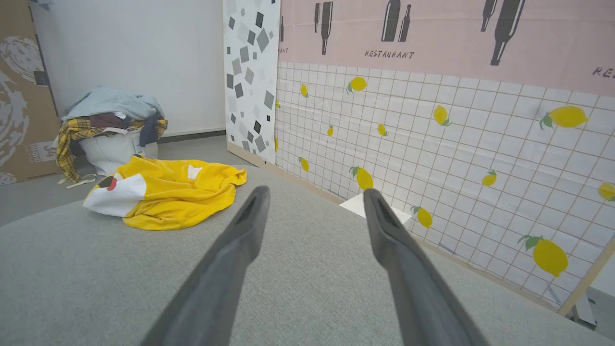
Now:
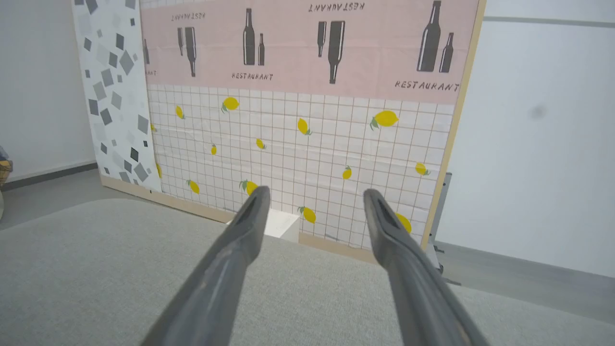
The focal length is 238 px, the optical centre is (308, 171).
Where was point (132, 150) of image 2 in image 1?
[256, 122]
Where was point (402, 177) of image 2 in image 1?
[573, 198]
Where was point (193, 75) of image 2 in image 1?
[323, 52]
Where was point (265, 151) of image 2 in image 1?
[386, 138]
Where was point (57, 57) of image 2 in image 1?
[206, 35]
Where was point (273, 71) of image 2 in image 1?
[415, 48]
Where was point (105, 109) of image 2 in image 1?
[239, 84]
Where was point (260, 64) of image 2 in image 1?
[401, 41]
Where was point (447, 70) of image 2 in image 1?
out of view
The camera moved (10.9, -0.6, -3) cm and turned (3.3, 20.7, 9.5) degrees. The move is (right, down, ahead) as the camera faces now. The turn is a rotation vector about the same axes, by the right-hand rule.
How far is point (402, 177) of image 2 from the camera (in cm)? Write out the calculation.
Match in image 1: (573, 198)
Lens distortion: too large to triangulate
Depth by eye: about 77.3 cm
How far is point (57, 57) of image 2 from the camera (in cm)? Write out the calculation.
Match in image 1: (206, 35)
Lens distortion: too large to triangulate
Depth by eye: about 133.3 cm
